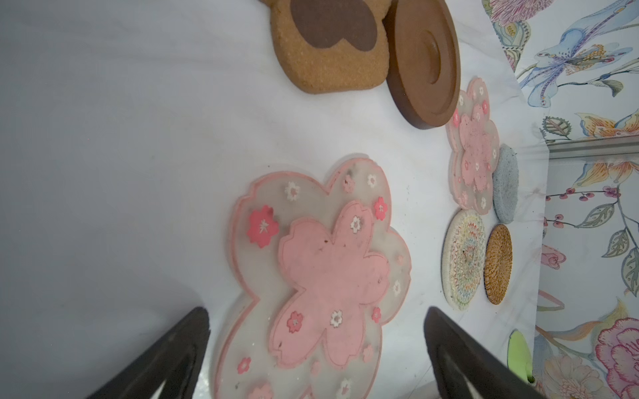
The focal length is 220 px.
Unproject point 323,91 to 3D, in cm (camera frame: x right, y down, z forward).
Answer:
(0.4, -5.5, 12.9)

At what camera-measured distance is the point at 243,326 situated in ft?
0.35

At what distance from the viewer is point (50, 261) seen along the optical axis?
0.230 ft

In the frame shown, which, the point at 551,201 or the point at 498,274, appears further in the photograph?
the point at 551,201

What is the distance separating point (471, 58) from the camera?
262 millimetres

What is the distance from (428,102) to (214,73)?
16.8cm

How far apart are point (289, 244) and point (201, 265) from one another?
4.3cm

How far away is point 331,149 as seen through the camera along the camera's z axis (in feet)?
0.46

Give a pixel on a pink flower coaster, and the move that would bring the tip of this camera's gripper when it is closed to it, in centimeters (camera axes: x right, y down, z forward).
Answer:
[324,276], offset (0.6, -0.4, 4.3)

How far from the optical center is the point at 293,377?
0.410ft

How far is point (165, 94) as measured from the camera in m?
0.09

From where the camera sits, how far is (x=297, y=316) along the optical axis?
4.94 inches

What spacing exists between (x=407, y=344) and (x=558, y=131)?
2.208 feet

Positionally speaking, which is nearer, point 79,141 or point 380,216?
point 79,141

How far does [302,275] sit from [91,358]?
0.281 feet

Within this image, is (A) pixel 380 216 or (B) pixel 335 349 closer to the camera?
(B) pixel 335 349

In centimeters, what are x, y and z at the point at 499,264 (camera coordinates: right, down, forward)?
(26.7, 9.6, 32.7)

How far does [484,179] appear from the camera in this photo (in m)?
0.29
